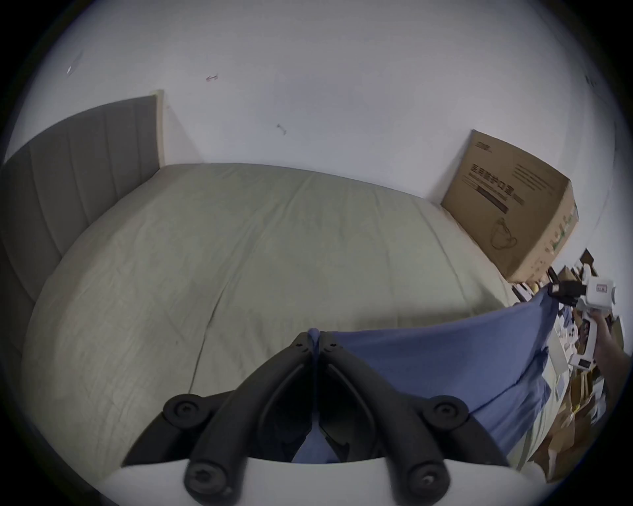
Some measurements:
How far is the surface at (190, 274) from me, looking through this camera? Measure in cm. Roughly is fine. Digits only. 27
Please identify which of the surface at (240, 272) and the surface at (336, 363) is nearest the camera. surface at (336, 363)
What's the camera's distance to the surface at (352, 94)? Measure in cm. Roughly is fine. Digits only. 57
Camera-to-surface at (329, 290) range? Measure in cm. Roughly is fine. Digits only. 30
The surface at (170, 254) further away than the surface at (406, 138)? no
